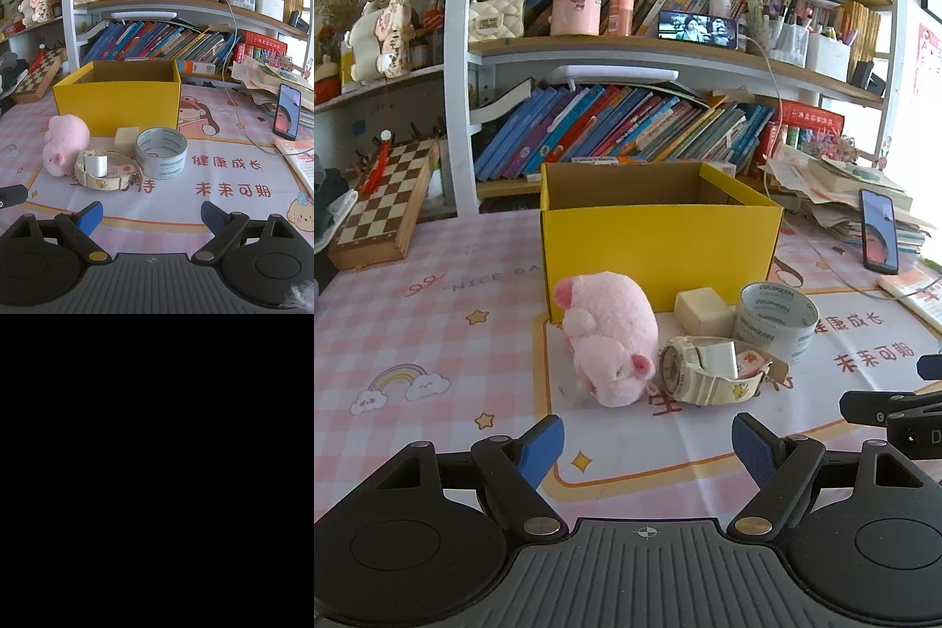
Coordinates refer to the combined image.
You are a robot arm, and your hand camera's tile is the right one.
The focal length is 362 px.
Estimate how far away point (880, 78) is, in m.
0.567
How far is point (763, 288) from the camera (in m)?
0.359
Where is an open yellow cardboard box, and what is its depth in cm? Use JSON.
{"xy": [658, 242], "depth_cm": 32.1}
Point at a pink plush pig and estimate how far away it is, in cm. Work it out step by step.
Location: (612, 336)
Opposite edges: (594, 274), (633, 402)
Apparent size = √((633 − 594)² + (402 − 274)²) = 134 px
Actual size ≈ 10.1 cm
Distance from the camera = focal length × actual size ÷ apparent size = 362 × 10.1 ÷ 134 = 27.3 cm
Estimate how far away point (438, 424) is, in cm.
24.2
